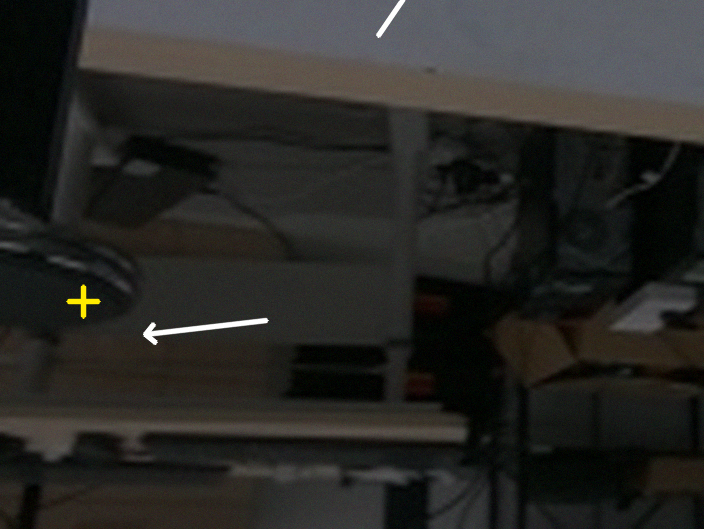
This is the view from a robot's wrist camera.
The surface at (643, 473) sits 2.98 m from the camera.
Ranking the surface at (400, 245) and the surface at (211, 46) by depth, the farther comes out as the surface at (400, 245).
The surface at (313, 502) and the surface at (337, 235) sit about 0.82 m from each other.
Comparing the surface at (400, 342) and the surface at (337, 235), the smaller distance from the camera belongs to the surface at (400, 342).
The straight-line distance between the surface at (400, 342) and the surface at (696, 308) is 0.51 m.
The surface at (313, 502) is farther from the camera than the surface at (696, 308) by 1.34 m.
